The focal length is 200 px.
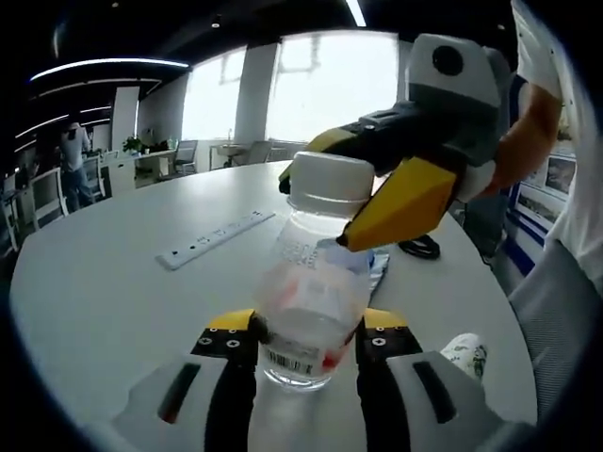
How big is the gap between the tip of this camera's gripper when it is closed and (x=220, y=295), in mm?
147

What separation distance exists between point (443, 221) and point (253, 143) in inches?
64.83

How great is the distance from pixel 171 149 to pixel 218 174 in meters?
2.854

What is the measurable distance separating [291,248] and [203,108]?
14.057ft

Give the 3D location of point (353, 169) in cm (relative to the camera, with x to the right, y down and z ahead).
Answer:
(1.5, -1.8, 6.2)

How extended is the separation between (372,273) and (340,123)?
96.56 inches

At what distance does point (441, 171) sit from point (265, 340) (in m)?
0.115

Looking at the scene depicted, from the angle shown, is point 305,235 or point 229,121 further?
point 229,121

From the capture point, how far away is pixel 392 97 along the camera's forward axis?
1.906m

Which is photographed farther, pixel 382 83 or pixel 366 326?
pixel 382 83

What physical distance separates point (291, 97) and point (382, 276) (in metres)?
2.850

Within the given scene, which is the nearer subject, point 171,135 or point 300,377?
point 300,377

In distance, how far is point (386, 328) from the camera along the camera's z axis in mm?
82

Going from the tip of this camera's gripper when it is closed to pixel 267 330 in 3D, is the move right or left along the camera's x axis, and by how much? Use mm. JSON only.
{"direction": "left", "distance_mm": 17}

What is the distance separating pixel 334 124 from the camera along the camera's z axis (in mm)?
2337

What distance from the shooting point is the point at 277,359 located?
3.50 inches

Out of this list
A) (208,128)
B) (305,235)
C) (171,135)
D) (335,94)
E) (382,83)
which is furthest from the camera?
(171,135)

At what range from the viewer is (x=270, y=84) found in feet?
7.848

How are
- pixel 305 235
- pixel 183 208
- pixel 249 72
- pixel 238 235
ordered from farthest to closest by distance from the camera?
pixel 249 72 > pixel 183 208 > pixel 238 235 > pixel 305 235

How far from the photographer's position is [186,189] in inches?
23.99

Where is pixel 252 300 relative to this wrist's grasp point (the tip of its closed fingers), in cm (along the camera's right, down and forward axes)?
(-6.3, 4.3, 9.7)

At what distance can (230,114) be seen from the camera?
2884 millimetres

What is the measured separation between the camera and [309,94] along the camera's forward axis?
230.0 cm

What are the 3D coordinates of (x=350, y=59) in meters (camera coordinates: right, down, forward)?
(0.576, -2.166, 1.907)

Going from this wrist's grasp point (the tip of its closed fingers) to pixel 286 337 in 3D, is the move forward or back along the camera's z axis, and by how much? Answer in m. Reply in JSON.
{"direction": "back", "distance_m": 0.044}

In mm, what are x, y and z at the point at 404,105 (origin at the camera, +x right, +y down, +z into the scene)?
(75, -90, 119)

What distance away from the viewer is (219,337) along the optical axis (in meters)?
0.075
